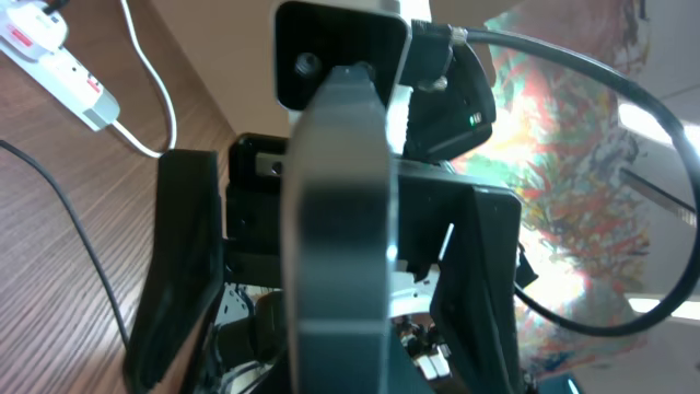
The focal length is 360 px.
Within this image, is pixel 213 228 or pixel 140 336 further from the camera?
pixel 213 228

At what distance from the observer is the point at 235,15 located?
76.7cm

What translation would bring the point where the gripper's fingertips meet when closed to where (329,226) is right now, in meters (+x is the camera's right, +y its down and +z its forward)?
(-0.002, -0.029, -0.039)

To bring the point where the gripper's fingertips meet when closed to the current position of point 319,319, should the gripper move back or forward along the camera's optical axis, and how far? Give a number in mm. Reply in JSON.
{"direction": "back", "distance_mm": 36}

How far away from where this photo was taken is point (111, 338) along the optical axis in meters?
0.383

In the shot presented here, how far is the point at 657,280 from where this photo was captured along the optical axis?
2.985 metres

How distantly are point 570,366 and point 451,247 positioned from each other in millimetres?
4116

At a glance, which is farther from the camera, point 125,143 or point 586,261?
point 586,261

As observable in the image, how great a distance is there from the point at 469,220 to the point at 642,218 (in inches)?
135.90

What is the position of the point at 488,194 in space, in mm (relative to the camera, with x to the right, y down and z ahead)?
(51, -1, 131)

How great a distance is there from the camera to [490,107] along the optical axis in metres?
0.205

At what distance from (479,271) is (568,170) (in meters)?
2.894

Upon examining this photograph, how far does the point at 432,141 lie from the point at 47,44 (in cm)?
43.9

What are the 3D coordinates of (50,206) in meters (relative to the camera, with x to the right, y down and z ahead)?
(-0.320, 0.009, 0.374)

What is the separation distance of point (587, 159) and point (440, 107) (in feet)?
9.380

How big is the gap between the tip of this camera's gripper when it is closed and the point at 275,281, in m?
0.079

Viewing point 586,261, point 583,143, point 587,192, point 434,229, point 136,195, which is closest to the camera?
point 434,229

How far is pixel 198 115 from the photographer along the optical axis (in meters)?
0.754

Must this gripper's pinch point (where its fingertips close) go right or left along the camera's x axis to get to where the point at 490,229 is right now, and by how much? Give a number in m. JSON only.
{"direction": "right", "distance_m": 0.050}

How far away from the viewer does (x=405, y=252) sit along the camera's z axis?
0.164m

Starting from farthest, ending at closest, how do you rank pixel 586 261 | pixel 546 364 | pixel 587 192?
pixel 546 364 > pixel 586 261 > pixel 587 192

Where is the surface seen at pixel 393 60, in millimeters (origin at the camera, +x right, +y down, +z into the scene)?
(15, -47, 122)

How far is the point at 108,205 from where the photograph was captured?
447 millimetres

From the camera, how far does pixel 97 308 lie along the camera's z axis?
15.05 inches

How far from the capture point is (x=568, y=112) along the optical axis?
236.9cm

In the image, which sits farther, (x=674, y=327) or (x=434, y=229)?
(x=674, y=327)

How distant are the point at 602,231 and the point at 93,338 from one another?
332.7 cm
